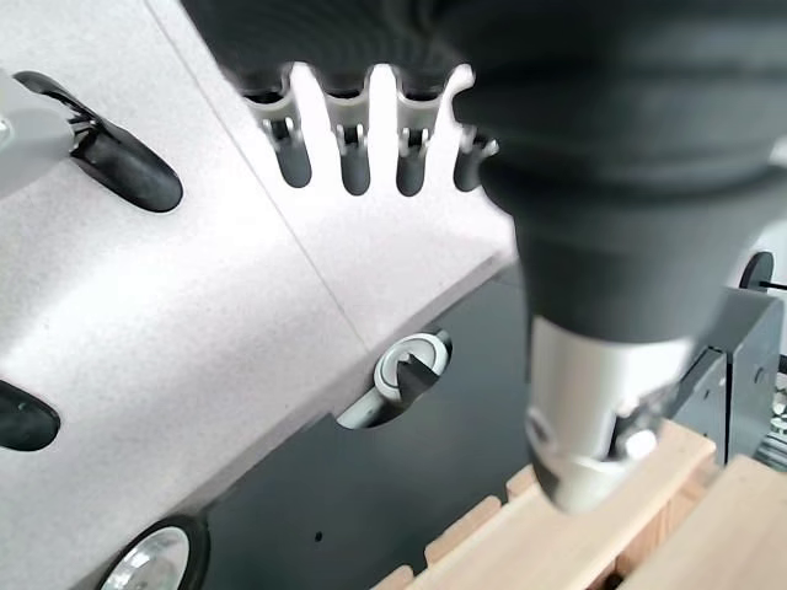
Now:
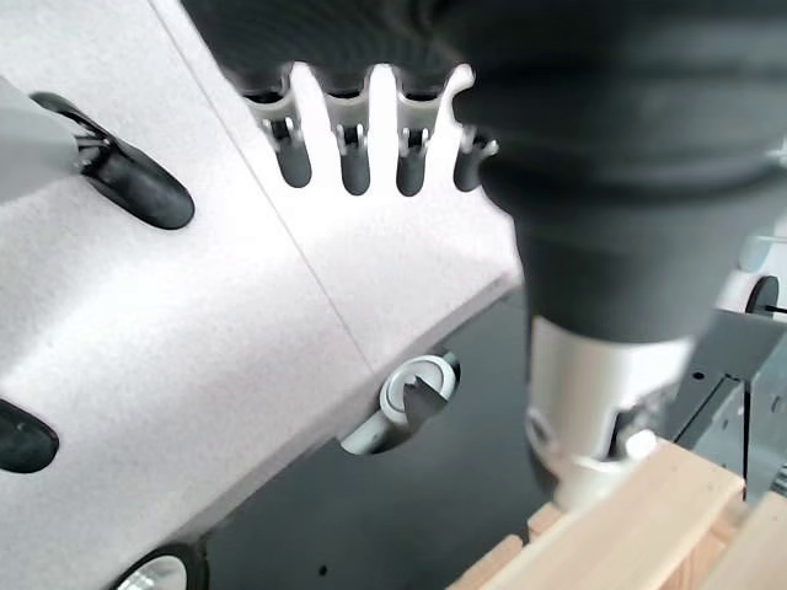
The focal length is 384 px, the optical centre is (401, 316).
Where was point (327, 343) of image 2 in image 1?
[321, 323]
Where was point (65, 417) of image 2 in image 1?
[65, 397]
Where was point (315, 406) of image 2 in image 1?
[311, 384]
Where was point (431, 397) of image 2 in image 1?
[423, 373]
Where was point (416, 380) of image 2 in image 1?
[409, 357]
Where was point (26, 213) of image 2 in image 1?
[16, 196]
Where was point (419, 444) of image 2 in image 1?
[412, 418]
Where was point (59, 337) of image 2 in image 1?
[55, 319]
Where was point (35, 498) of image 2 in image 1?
[39, 475]
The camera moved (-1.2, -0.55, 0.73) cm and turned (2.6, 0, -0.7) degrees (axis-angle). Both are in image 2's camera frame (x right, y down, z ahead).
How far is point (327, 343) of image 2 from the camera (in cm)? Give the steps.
Match in image 1: (321, 323)
Lens distortion: small
With the camera's turn undone = (321, 323) rotated by (-2.6, 0, 0.7) degrees = (321, 339)
Shift in x = 321 - 327 = -6 px, too small to triangulate
Depth by eye ~ 62.6 cm
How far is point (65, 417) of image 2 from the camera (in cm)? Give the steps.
Match in image 1: (65, 397)
Lens distortion: small
With the camera's turn undone = (65, 397) rotated by (-2.6, 0, 0.7) degrees = (60, 411)
Shift in y = 411 - 417 = -6 px, too small to triangulate
Depth by eye ~ 48.5 cm
